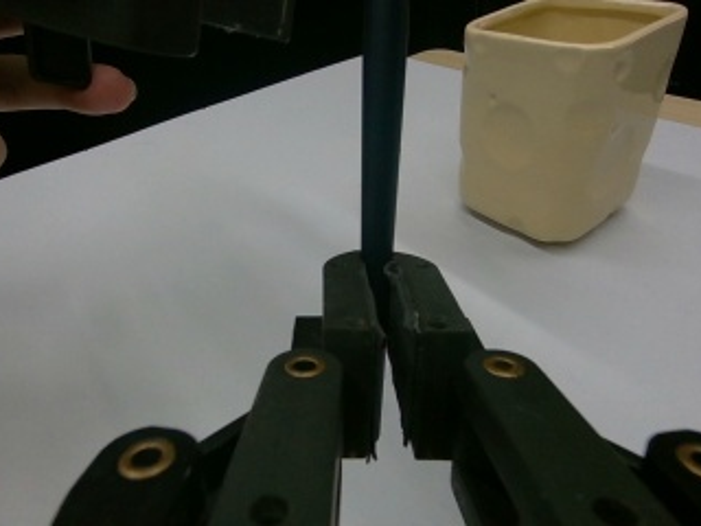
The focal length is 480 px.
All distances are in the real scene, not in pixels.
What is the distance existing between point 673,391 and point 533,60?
15.0cm

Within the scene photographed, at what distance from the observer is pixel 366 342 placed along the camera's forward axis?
70 millimetres

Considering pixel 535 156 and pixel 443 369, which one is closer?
pixel 443 369

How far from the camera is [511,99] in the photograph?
0.761 ft

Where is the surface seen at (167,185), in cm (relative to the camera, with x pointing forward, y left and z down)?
(38.0, 14.8, -6.3)

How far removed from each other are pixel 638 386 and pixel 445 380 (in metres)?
0.16

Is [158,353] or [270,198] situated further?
[270,198]

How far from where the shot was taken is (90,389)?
0.22m

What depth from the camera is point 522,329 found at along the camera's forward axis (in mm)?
226

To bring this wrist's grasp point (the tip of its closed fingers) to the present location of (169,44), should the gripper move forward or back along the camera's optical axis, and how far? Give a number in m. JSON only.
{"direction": "back", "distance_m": 0.032}

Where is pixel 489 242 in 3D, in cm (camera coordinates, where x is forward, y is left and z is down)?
(28.0, -8.1, -1.2)

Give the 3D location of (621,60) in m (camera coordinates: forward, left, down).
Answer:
(0.201, -0.113, -0.085)

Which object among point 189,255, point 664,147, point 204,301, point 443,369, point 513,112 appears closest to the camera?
point 443,369

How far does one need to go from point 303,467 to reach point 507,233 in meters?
0.26

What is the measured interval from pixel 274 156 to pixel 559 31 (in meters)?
0.23

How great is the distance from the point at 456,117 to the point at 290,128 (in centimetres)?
15.1

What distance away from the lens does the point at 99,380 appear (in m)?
0.23

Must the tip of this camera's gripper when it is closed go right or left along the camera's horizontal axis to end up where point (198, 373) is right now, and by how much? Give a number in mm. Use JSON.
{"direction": "left", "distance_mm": 78}

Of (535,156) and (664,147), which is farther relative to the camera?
(664,147)

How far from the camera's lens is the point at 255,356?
23.0 cm

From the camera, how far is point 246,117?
1.565 ft

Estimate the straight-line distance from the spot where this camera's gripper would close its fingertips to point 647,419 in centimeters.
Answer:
14.0

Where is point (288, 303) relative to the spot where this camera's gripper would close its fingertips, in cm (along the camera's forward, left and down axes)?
(14.4, 3.9, 1.6)

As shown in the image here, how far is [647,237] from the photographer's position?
10.53 inches

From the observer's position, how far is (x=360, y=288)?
0.08 metres

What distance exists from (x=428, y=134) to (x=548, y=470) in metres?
0.38

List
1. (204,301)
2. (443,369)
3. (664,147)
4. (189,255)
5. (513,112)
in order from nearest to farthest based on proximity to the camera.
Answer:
1. (443,369)
2. (513,112)
3. (204,301)
4. (189,255)
5. (664,147)
